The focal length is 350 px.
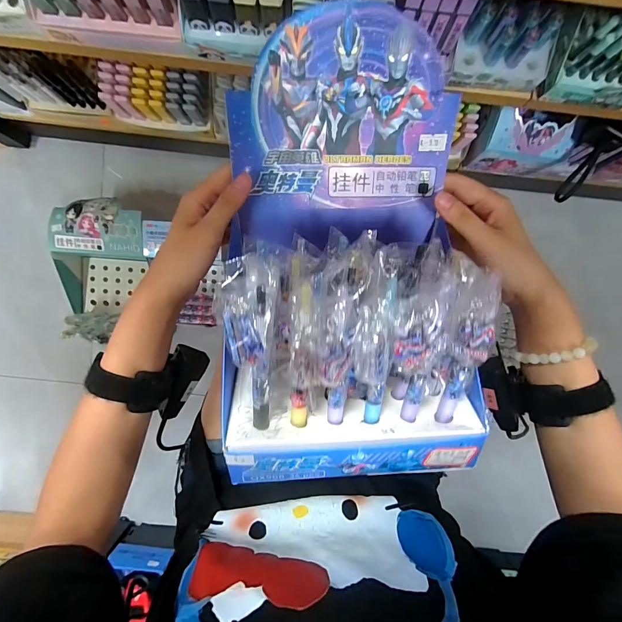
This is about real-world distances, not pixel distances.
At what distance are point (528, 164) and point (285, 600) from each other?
779 millimetres

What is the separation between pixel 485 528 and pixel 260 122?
1.031 metres

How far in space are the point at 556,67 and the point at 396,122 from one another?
353 millimetres

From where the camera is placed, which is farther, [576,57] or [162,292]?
[576,57]

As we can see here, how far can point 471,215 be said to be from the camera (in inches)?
11.14

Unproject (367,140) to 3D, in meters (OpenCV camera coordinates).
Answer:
(0.047, -0.140, 0.295)

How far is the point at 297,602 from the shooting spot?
202 mm

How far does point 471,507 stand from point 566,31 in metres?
0.972

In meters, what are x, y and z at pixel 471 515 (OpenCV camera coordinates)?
(0.417, 0.534, 0.884)

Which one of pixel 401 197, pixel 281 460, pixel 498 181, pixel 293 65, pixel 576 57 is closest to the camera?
pixel 281 460

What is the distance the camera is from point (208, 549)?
0.808 ft

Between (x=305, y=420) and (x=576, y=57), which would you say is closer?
(x=305, y=420)

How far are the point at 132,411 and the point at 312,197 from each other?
236 mm

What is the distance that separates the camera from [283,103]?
279mm

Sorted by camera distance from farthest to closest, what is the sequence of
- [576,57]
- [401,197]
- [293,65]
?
1. [576,57]
2. [401,197]
3. [293,65]

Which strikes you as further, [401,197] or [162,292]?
[401,197]

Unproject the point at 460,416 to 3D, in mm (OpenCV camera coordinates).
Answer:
(110, 78, 255)

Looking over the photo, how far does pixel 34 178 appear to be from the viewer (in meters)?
0.789

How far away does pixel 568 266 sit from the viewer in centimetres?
87.5

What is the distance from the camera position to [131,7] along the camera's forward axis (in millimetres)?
437

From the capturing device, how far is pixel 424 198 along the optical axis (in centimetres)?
31.3

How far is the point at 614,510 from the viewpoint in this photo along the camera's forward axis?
26.7cm

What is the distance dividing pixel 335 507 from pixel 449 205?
0.273 metres
